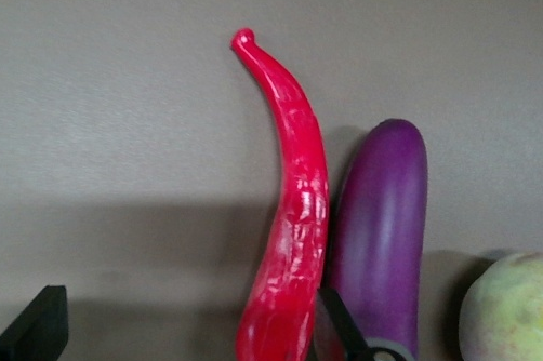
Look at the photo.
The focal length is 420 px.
### To put the long glossy purple eggplant at the curved red chili pepper, which way in the frame must it move? Answer with up or down. Return JSON.
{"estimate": "down"}

### In the photo, is the curved red chili pepper right or left of the long glossy purple eggplant? Return JSON.
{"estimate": "left"}

### At a 8.3 cm opening, is the long glossy purple eggplant too wide for the gripper fingers? Return JSON.
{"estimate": false}

